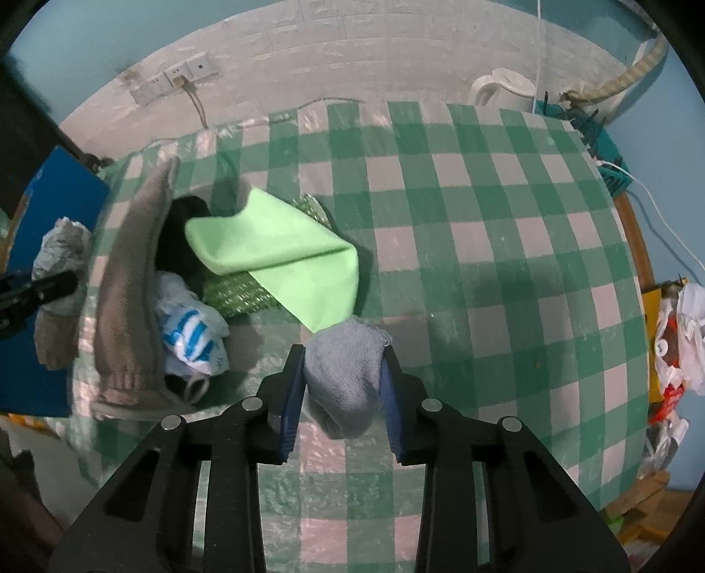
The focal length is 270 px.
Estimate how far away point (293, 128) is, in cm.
23.0
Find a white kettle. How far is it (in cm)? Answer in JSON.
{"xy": [505, 88], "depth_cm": 40.6}
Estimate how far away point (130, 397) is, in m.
0.113
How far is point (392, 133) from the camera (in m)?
0.220
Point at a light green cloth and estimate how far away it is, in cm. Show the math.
Location: (307, 267)
Edge pixels: (260, 283), (302, 213)
Apparent size = sqrt((302 - 260)^2 + (283 - 213)^2) = 82 px
True size ≈ 6.0 cm
Distance from the camera = focal length * true size / apparent size = 270 * 6.0 / 82 = 19.8 cm
